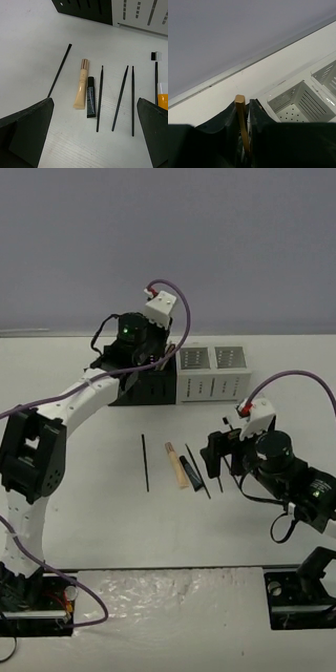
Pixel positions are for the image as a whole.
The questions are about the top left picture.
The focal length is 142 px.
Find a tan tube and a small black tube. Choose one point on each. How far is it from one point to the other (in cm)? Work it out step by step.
Tan tube: pixel (80, 85), depth ≈ 34.1 cm
Small black tube: pixel (91, 97), depth ≈ 32.7 cm
Difference across the image ≈ 3.6 cm
Depth difference = 34.1 - 32.7 = 1.4 cm
Total distance = √(difference across the image² + depth difference²) = √(3.6² + 1.4²) = 3.9 cm
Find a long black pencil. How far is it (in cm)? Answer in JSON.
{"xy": [59, 70], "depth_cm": 37.8}
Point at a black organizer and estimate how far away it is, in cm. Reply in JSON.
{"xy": [84, 6], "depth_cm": 37.0}
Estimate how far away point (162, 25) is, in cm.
32.4
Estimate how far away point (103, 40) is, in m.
0.39
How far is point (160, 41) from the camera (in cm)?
36.0
